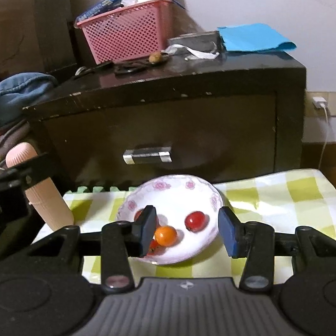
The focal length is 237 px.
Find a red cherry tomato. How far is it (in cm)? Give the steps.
Location: (196, 220)
Edges: (189, 230), (203, 212)
Apparent size = √((203 - 189)² + (230 - 212)²) = 23 px
Actual size ≈ 3.7 cm
Depth = focal length × actual size / apparent size = 237 × 3.7 / 23 = 38.1 cm
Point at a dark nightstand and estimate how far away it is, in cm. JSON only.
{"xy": [184, 114], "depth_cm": 38.7}
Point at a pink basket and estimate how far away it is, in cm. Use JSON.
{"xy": [127, 32], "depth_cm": 53.9}
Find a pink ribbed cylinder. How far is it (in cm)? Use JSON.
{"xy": [48, 200], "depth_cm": 36.7}
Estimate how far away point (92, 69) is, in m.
0.56
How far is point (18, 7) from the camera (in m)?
0.53
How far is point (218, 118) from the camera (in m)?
0.38
